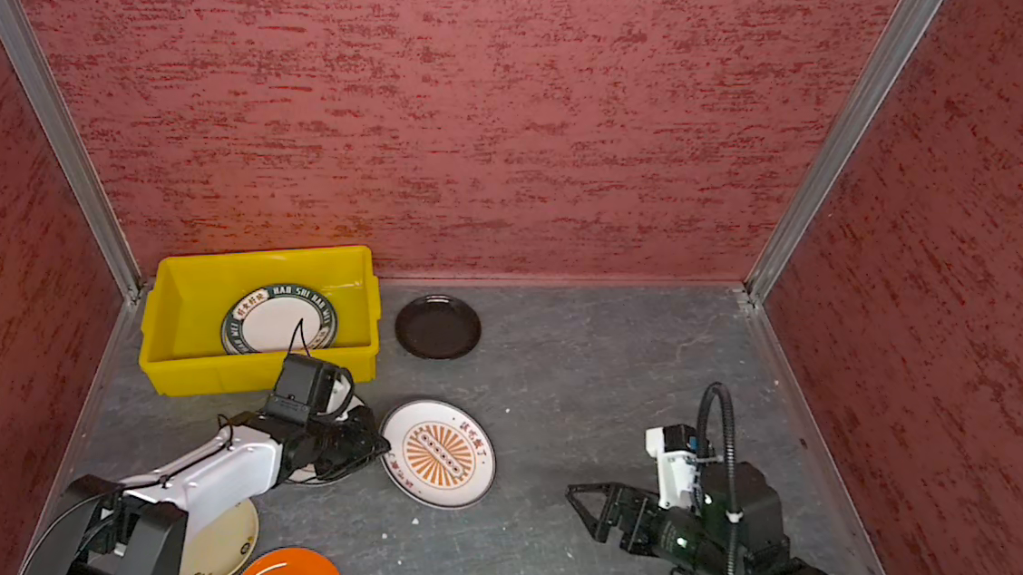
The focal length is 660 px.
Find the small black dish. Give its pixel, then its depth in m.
(435, 325), 1.167 m
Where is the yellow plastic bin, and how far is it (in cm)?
(184, 351), 113.0 cm
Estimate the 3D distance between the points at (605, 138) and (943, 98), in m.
0.431
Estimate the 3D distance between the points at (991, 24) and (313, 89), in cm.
86.3
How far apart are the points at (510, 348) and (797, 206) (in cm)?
54.5
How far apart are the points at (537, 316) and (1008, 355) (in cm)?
64.7
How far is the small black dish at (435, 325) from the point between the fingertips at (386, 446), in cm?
31.0
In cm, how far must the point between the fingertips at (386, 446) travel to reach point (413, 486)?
6.7
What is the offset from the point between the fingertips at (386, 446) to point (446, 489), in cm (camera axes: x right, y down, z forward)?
8.5, 6.1, 0.3
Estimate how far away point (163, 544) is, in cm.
46.4
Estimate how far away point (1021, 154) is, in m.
0.749
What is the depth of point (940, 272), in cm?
85.8
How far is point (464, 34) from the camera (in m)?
0.910
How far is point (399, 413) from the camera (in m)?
0.965
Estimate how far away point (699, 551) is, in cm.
65.2
